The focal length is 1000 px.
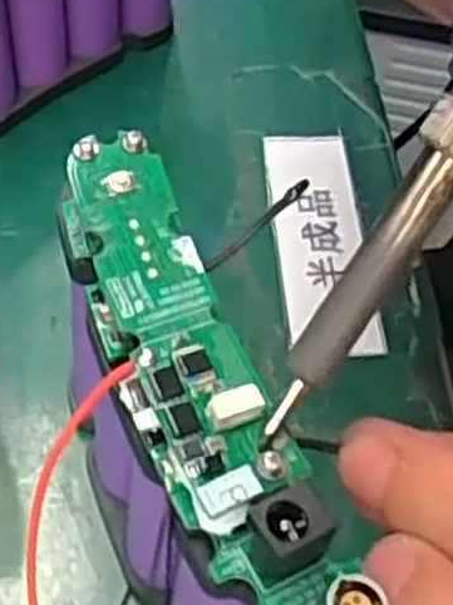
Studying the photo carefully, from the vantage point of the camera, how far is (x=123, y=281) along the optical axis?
182 mm

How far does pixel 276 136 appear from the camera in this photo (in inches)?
12.67

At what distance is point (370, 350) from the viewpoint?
0.924 feet

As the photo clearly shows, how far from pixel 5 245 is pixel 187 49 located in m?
0.102

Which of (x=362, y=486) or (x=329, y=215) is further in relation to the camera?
(x=329, y=215)

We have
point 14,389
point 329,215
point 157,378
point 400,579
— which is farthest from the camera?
point 329,215

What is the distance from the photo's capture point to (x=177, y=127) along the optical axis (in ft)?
1.057

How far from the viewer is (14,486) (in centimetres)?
25.1

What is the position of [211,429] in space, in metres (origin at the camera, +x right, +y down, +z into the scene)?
(-0.003, 0.021, 0.168)

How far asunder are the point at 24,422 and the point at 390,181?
137 mm

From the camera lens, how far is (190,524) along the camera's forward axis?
16.9 cm

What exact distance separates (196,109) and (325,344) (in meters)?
0.183

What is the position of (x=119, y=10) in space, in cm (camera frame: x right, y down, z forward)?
(-3.5, -9.6, 32.0)

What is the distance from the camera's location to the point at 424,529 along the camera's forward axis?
0.502ft

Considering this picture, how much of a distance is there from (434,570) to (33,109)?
217 mm

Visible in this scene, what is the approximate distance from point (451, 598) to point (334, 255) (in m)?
0.164

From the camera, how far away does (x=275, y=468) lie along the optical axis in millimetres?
164

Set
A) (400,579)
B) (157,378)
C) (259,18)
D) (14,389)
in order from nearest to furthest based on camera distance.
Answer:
1. (400,579)
2. (157,378)
3. (14,389)
4. (259,18)

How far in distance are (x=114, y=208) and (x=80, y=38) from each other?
5.79 inches

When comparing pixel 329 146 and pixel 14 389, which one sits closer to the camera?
pixel 14 389

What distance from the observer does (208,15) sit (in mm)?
352

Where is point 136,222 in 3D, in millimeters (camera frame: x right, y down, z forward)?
(-17, -15, 189)

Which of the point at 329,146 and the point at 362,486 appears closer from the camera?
the point at 362,486
